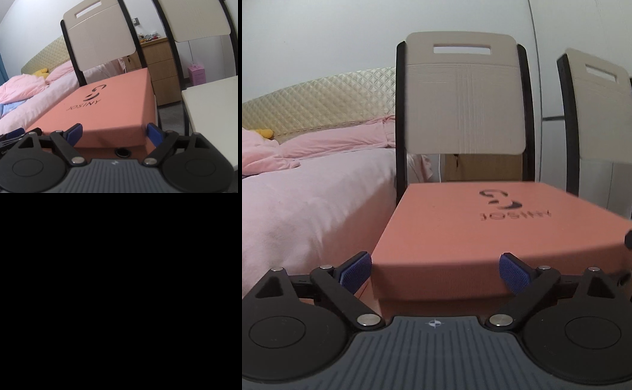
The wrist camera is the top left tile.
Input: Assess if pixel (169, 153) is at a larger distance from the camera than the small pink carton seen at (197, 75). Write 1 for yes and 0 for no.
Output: 0
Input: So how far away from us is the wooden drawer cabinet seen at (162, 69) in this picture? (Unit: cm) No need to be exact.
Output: 91
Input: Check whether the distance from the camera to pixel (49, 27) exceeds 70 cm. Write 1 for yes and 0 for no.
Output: 1
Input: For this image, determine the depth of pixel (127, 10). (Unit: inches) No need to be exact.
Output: 16
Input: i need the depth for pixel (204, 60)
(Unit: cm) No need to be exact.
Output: 88
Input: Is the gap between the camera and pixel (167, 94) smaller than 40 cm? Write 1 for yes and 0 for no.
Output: 0
